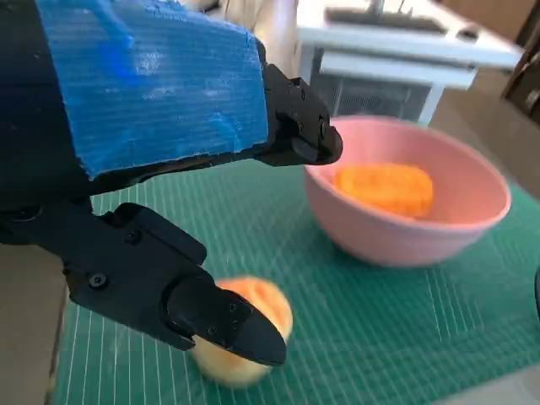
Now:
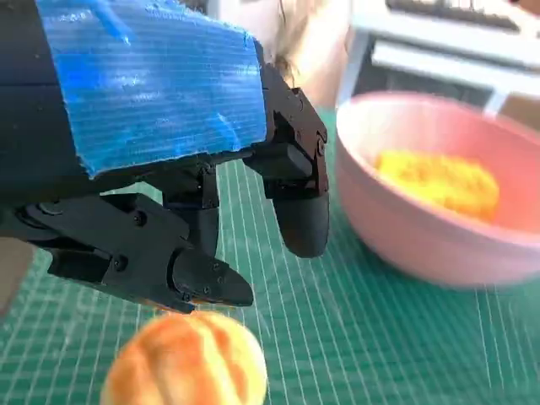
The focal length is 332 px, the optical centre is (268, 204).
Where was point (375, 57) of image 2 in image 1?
[323, 67]
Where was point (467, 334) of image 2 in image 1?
[421, 302]
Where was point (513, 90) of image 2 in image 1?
[448, 84]
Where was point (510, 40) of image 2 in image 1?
[441, 42]
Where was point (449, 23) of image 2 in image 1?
[385, 30]
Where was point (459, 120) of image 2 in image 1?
[397, 133]
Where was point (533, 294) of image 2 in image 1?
[468, 264]
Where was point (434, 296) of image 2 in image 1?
[395, 277]
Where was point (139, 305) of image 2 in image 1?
hidden
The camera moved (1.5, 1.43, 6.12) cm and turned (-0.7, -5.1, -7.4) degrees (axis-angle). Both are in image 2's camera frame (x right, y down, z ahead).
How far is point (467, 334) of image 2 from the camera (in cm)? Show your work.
Match in image 1: (421, 302)
Lens distortion: small
Corrected for the turn = (421, 302) rotated by (0.7, 5.1, 7.4) degrees = (443, 323)
Shift in x = 443 - 467 = -24 px
Pixels from centre = 443 - 268 = 175 px
Depth = (focal length * move right - pixels from centre * move ahead) / shift = (332 * 1.5 - 175 * 6.12) / (-24) = (498 - 1071) / (-24) = -573 / (-24) = 23.9 cm
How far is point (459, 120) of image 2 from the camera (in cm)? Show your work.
Match in image 1: (397, 133)
Lens distortion: small
Corrected for the turn = (397, 133) rotated by (0.7, 5.1, 7.4) degrees = (441, 146)
Shift in y = 146 - 120 = 26 px
Pixels from centre = 146 - 204 = -58 px
Depth = (focal length * move down - pixels from centre * move ahead) / shift = (332 * 1.43 - (-58) * 6.12) / 26 = (474.76 - (-354.96)) / 26 = 829.72 / 26 = 31.9 cm
